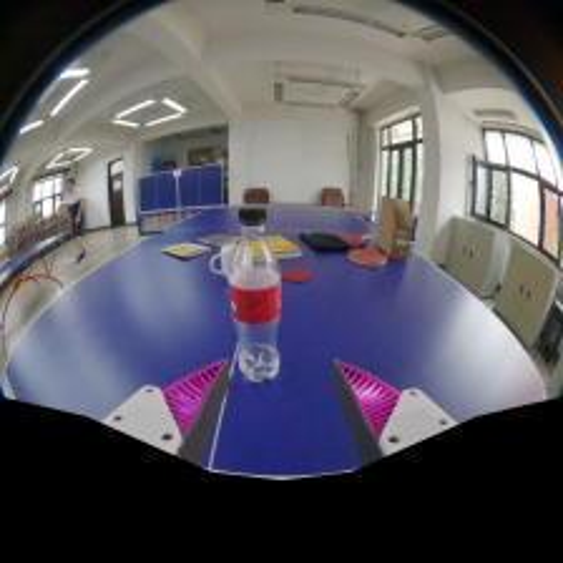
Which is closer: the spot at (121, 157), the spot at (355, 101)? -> the spot at (355, 101)
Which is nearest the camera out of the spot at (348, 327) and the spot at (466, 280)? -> the spot at (348, 327)
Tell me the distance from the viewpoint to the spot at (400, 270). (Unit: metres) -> approx. 0.74 meters
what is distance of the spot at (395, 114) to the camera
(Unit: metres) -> approx. 3.24 meters
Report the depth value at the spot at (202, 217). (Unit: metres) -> approx. 1.73 meters
